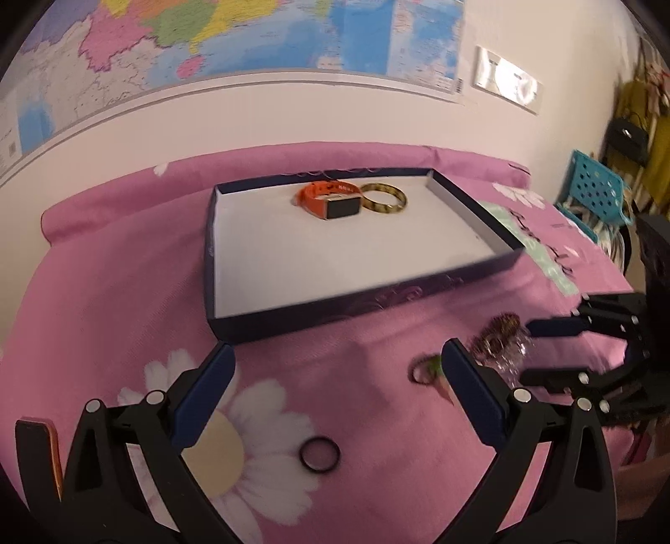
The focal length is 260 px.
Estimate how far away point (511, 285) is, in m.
0.221
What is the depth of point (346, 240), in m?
0.243
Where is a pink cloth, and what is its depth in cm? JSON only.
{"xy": [343, 382], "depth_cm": 14.7}
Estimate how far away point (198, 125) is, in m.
0.270
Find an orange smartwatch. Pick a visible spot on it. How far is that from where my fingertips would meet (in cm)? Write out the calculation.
Where the fingertips would meet: at (336, 337), depth ~ 13.1 cm
Orange smartwatch: at (343, 199), depth ~ 25.6 cm
Forward = object depth - fingertip depth = 25.6 - 13.1 = 12.5 cm
Right of the fingertips ~ 0.6 cm
Down from the fingertips ~ -10.7 cm
Distance = sqrt(forward**2 + right**2 + down**2) = sqrt(12.5**2 + 0.6**2 + (-10.7)**2) = 16.5 cm
